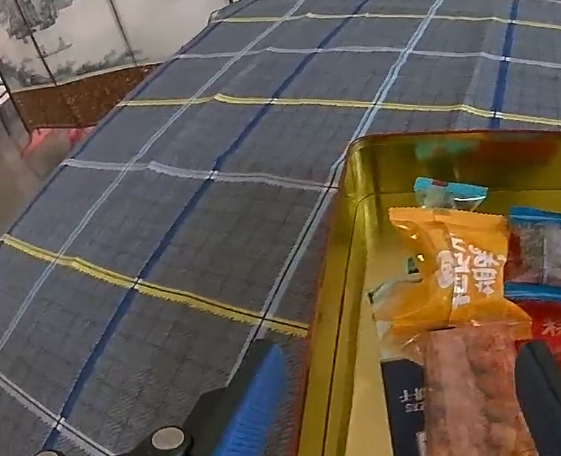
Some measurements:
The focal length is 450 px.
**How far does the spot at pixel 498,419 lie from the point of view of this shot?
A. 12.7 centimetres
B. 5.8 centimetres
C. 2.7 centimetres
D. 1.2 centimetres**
A

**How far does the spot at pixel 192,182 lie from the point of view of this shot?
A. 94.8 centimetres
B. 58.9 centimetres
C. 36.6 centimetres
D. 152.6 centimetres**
C

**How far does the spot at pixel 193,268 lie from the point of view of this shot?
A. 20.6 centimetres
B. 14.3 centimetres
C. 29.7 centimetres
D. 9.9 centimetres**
C

